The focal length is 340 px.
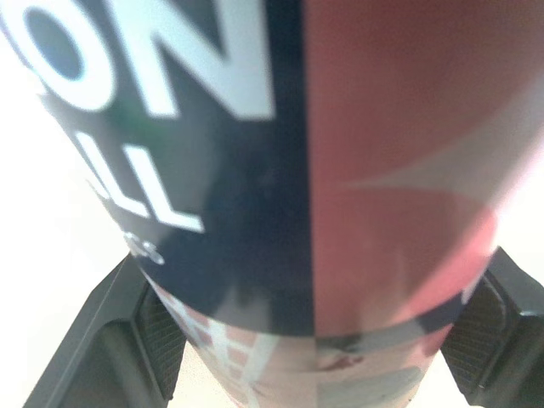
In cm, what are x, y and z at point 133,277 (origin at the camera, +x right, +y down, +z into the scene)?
(-2.6, 1.4, 6.3)

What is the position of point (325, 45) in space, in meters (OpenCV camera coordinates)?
(0.005, -0.014, 0.030)

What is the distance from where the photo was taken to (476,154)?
1.51 inches

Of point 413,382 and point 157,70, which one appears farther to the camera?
point 413,382

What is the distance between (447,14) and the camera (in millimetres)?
29

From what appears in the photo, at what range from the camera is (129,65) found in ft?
0.111

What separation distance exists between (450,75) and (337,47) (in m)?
0.012

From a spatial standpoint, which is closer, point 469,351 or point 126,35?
point 126,35

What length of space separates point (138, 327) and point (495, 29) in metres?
0.065

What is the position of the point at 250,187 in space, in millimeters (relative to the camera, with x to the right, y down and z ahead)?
(-3, -2, 38)

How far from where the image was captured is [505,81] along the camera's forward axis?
3.4 centimetres

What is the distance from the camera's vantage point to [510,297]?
57 mm

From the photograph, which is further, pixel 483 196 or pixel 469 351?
pixel 469 351

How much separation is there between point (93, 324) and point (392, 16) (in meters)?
0.062

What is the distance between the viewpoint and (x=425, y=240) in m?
0.045

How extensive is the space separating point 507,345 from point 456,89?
48 millimetres

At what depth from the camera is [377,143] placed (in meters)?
0.035

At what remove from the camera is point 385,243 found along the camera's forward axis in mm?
43

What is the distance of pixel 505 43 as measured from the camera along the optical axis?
0.103 feet

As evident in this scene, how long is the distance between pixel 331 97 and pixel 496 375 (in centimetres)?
6.0
